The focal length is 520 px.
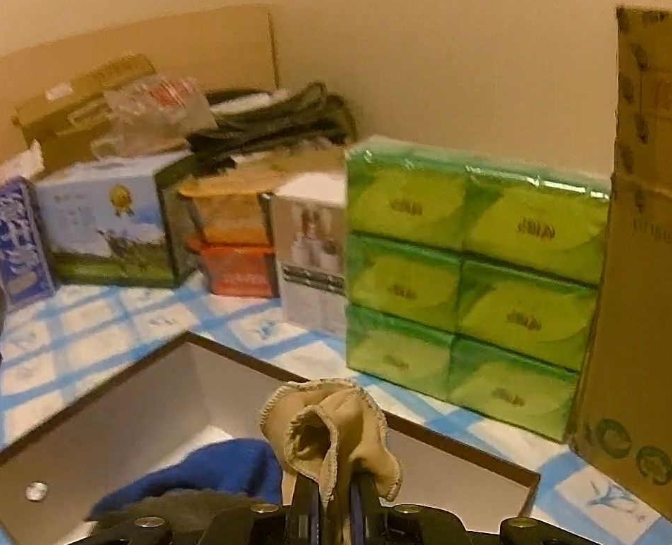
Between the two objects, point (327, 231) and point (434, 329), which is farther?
point (327, 231)

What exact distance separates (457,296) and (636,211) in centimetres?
19.9

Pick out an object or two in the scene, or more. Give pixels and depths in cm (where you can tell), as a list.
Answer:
- grey cloth (171, 509)
- beige sock (328, 428): 12.5 cm
- blue cloth (206, 471): 38.2 cm

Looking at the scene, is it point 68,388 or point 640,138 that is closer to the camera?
point 640,138

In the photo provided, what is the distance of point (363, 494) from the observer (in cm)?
10.5

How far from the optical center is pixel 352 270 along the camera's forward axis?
558 millimetres

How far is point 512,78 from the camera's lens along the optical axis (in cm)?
100.1

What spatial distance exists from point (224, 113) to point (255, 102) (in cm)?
12.8

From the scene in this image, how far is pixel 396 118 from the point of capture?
1.344 m

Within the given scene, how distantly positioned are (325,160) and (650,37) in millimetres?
951

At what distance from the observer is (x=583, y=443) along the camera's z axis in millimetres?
436

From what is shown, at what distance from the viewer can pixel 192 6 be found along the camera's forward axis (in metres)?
1.573

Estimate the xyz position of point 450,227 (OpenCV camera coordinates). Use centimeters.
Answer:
(10.5, -4.3, 47.5)

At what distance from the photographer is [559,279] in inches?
16.67

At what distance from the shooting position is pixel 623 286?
0.364 m

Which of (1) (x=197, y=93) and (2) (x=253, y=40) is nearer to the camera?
(1) (x=197, y=93)

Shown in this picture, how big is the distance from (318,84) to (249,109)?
217mm

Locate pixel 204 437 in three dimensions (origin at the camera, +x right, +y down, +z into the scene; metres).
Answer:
(-0.134, 0.165, 0.503)
